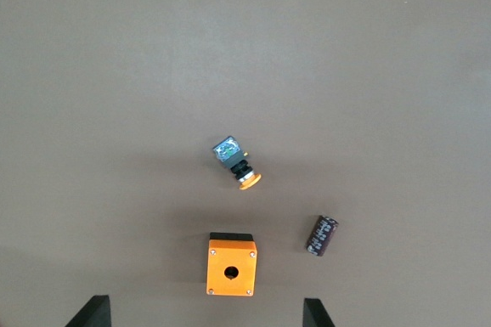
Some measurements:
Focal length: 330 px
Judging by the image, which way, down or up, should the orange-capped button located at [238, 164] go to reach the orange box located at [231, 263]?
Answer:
down
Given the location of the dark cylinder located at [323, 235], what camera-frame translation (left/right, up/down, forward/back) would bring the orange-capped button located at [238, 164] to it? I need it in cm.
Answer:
right by 13.7, down by 11.2, forward by 3.2
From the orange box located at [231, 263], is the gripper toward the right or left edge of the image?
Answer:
left
